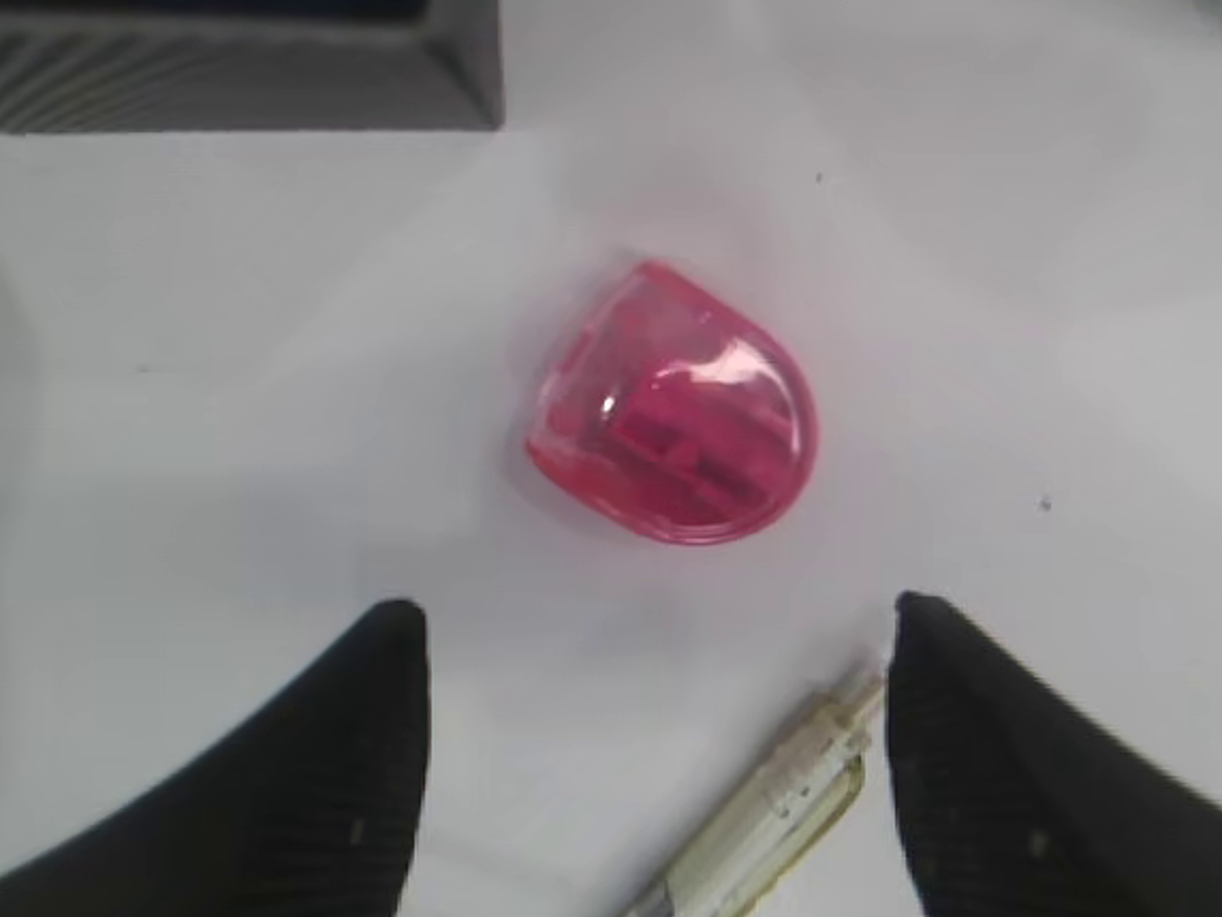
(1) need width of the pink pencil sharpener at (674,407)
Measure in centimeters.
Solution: Looks like 4.2 cm.
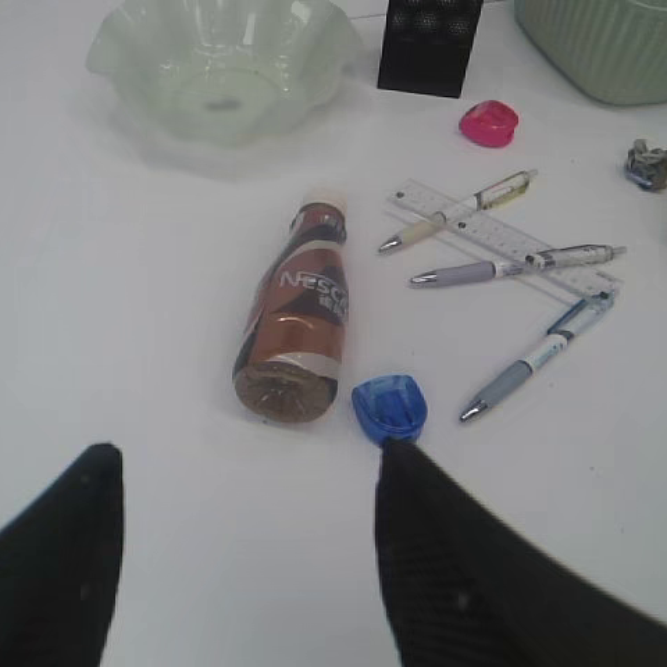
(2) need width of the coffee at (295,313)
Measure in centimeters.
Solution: Looks like 5.4 cm.
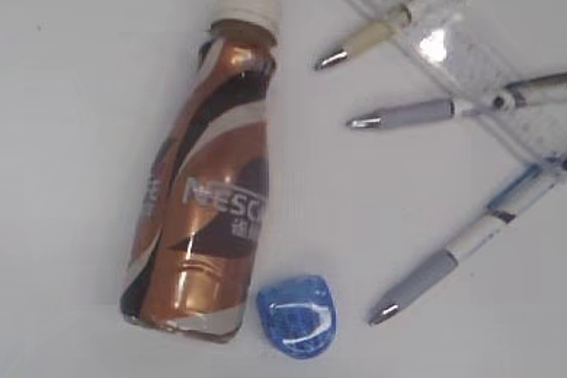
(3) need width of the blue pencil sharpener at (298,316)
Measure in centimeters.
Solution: Looks like 3.7 cm.
